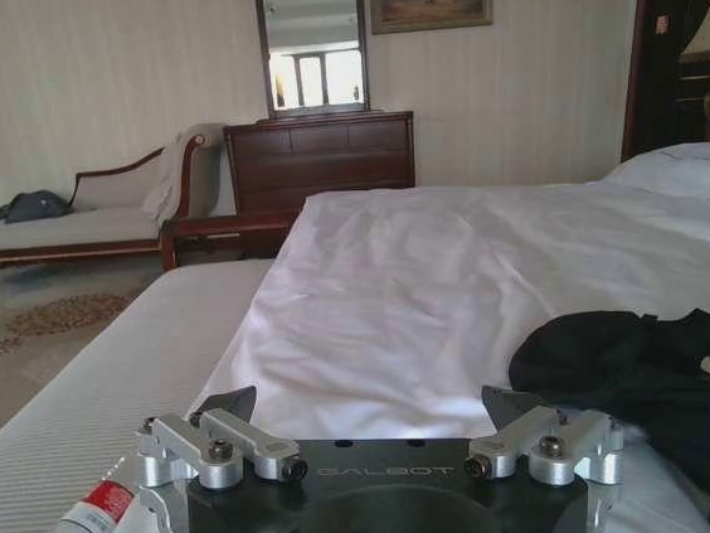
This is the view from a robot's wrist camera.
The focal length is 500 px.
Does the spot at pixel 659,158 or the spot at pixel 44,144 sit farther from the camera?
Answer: My answer is the spot at pixel 44,144.
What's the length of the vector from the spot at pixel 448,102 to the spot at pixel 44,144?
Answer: approx 278 cm
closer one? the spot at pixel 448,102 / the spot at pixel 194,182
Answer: The spot at pixel 194,182, I think.
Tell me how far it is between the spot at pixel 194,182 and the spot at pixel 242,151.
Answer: Close to 34 cm.
